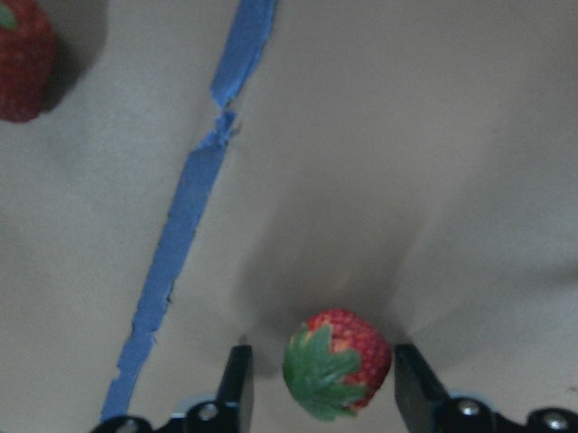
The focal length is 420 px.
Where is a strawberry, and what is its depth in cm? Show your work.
Pixel: (338, 356)
Edge pixels: (301, 404), (369, 324)
Apparent size = sqrt((369 - 301)^2 + (404 - 324)^2) = 105 px
Physical size: about 3.1 cm
Distance = focal length * physical size / apparent size = 420 * 3.1 / 105 = 12.4 cm
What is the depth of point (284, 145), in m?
0.116
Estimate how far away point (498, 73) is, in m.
0.105
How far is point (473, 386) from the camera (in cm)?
15.2
